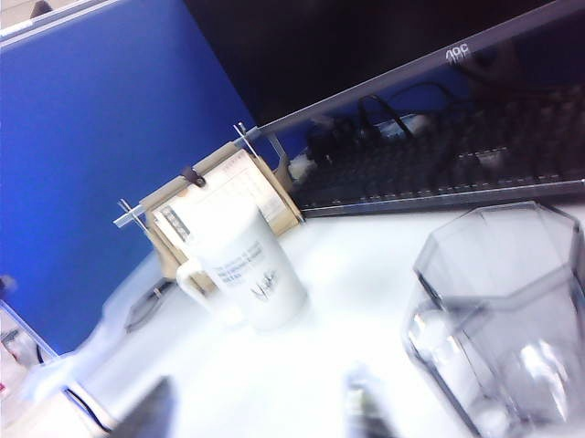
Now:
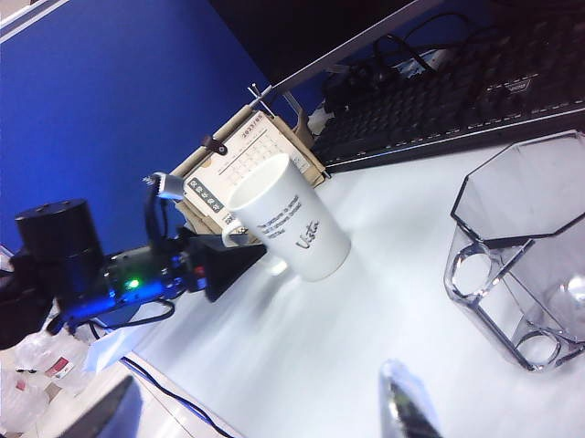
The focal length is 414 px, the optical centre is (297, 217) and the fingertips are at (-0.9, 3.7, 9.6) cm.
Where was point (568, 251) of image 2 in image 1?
[522, 319]
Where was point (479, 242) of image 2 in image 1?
[437, 298]
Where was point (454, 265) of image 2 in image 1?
[412, 319]
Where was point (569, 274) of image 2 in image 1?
[522, 341]
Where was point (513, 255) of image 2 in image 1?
[468, 313]
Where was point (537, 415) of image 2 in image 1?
out of view
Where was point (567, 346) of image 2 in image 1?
[520, 424]
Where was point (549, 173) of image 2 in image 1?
[509, 241]
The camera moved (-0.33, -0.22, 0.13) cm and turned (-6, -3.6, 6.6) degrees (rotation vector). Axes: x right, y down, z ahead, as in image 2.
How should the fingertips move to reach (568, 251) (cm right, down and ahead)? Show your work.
In image 1: (522, 319)
Lens distortion: small, but there's too little parallax to triangulate reliably
Depth by eye ≈ 18.7 cm
Right of the camera = (x − centre x) × depth / focal length = (568 − 297) × 18.7 / 414 = 12.2 cm
Down from the camera = (y − centre y) × depth / focal length = (251 − 217) × 18.7 / 414 = 1.5 cm
Offset = (right, down, depth) − fingertips = (12.2, 1.5, 18.7) − (-0.9, 3.7, 9.6) = (13.1, -2.2, 9.1) cm
Between the fingers? no
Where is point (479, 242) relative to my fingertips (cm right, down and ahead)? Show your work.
In image 1: (437, 298)
Lens distortion: small
Corrected for the turn = (437, 298) rotated by (6, 3.6, -6.6) degrees = (471, 237)
Parallax in x = 471 − 479 = -8 px, too small to triangulate
Depth by eye ≈ 20.3 cm
Right of the camera = (x − centre x) × depth / focal length = (479 − 297) × 20.3 / 414 = 8.9 cm
Down from the camera = (y − centre y) × depth / focal length = (242 − 217) × 20.3 / 414 = 1.2 cm
Offset = (right, down, depth) − fingertips = (8.9, 1.2, 20.3) − (-0.9, 3.7, 9.6) = (9.8, -2.5, 10.7) cm
Between the fingers? no
